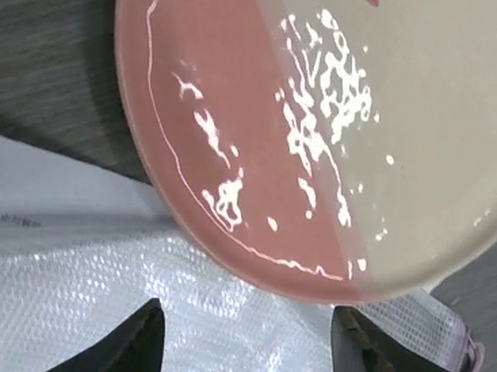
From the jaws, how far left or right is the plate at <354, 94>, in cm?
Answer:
4.1 cm to the right
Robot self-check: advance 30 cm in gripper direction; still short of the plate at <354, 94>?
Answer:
No
